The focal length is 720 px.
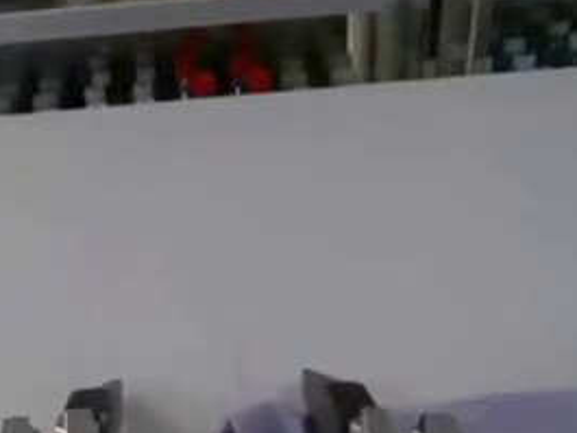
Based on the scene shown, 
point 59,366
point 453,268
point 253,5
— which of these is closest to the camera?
point 59,366

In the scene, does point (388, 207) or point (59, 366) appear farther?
point (388, 207)

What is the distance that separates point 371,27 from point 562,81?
678 millimetres

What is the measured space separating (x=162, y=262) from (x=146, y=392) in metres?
0.072

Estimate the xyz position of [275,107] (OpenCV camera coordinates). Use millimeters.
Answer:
(-9, -62, 411)

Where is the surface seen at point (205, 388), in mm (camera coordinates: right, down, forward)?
(-28, 57, 234)

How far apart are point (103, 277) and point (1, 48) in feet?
3.108

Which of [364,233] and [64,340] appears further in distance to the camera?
[364,233]

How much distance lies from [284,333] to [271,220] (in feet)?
0.238

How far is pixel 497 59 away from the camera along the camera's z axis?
109.8cm

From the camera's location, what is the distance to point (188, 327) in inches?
10.16

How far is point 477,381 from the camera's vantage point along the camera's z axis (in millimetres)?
240

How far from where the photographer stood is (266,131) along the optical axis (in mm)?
387

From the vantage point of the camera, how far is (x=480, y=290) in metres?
0.280

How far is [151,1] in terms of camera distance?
0.896 meters

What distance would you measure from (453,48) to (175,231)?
2.231 feet

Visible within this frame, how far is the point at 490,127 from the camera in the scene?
1.280ft

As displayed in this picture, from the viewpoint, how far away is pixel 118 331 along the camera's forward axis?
0.835 feet

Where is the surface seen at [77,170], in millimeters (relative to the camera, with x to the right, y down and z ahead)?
(-108, -23, 353)

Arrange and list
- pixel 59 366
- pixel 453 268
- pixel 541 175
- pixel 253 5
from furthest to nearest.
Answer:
pixel 253 5
pixel 541 175
pixel 453 268
pixel 59 366

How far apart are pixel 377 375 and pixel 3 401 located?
0.124 m

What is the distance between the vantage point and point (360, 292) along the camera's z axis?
277mm
